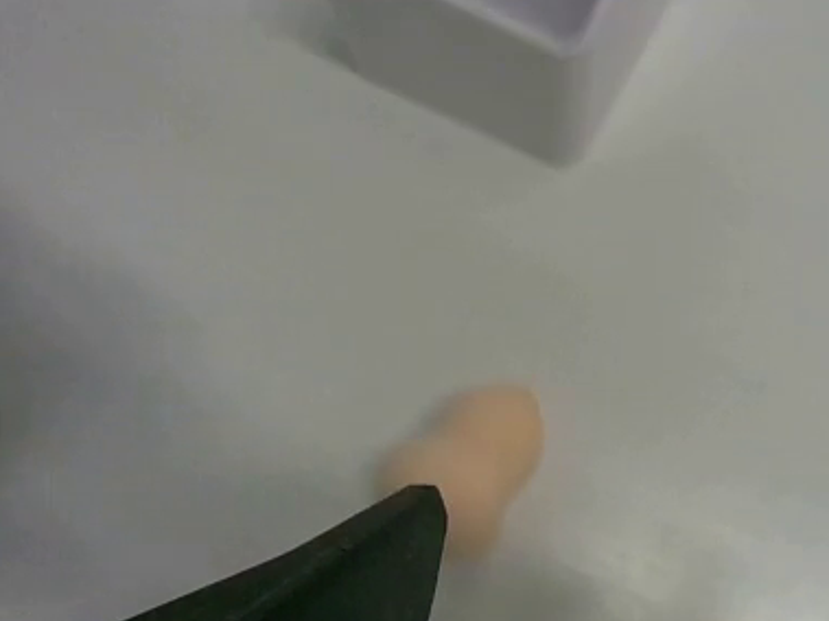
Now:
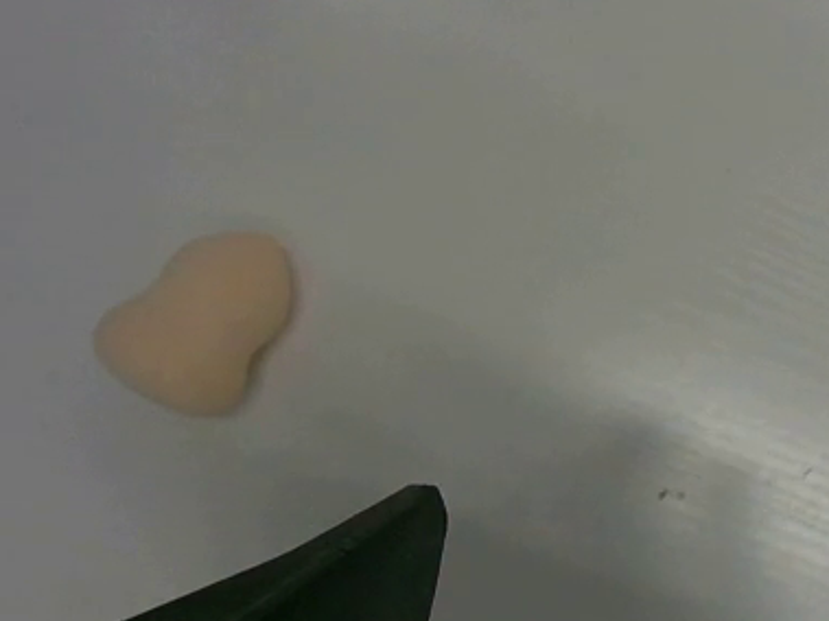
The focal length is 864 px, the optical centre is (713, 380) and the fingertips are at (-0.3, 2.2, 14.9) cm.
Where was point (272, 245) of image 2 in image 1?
[527, 397]
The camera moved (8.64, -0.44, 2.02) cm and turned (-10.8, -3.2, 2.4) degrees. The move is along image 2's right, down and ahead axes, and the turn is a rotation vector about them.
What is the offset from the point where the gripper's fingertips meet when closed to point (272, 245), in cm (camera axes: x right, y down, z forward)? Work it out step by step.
Same point in image 1: (527, 397)
Lens distortion: small
Corrected for the turn = (527, 397) rotated by (10.8, 3.2, -2.4) degrees = (572, 240)
Disparity in x = 572 − 272 = 300 px
Pixels from centre = 572 − 713 = -141 px
Depth = (focal length × move right − pixels from centre × move ahead) ÷ disparity = (864 × 8.64 − (-141) × 2.02) ÷ 300 = (7464.96 − (-284.82)) ÷ 300 = 7749.78 ÷ 300 = 25.8 cm
Right of the camera = (x − centre x) × depth ÷ focal length = (272 − 713) × 25.8 ÷ 864 = -13.2 cm
Down from the camera = (y − centre y) × depth ÷ focal length = (245 − 380) × 25.8 ÷ 864 = -4.0 cm
From the fingertips = (right, down, depth) − fingertips = (-13.2, -4.0, 25.8) − (-0.3, 2.2, 14.9) = (-12.9, -6.2, 10.9) cm
If I closed now, would that point be between the fingertips? no
